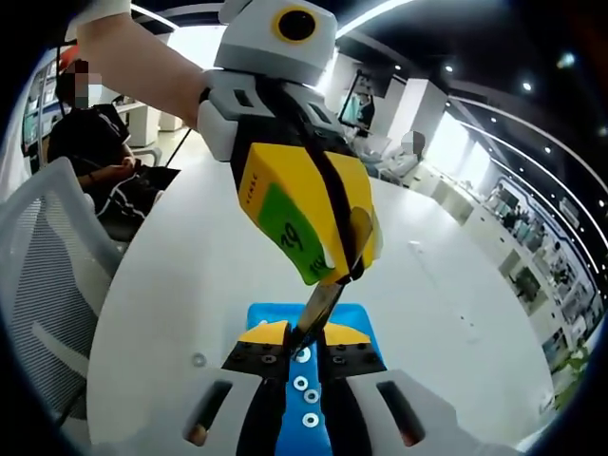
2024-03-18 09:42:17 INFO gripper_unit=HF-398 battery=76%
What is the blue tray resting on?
The blue tray is on the white table.
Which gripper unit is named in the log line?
The gripper unit in the log line is HF-398.
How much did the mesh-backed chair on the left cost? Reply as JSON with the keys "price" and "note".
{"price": null, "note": "The photo can't show what the chair cost."}
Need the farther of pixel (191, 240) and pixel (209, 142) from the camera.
pixel (191, 240)
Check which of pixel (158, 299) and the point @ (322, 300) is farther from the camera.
pixel (158, 299)
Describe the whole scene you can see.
A fisheye view shows a white table in a bright office or lab, with another yellow, white and black gripper device reaching in from above. My own gripper's jaws are at the bottom, over a blue tray holding small ring-shaped pieces. A person in dark clothes sits on the left, and there are chairs, white cabinets and cluttered shelves in the background.
